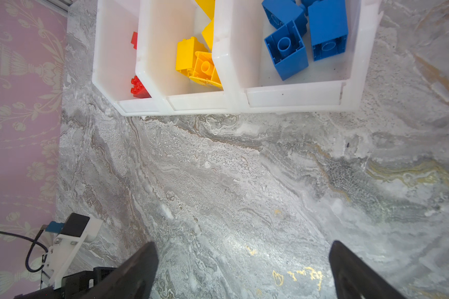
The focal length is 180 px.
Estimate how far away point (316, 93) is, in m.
0.162
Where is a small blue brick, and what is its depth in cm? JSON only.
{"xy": [282, 11], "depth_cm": 18.3}
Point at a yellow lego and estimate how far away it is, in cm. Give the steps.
Pixel: (191, 46)
Opposite edges: (176, 69), (197, 40)
Span in the image = √((197 − 176)² + (69 − 40)²) = 36 px
Actual span ≈ 4.8 cm
Depth = focal length × actual span / span in the image = 180 × 4.8 / 36 = 24.0 cm
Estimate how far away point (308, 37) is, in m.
0.203
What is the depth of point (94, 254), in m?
0.401
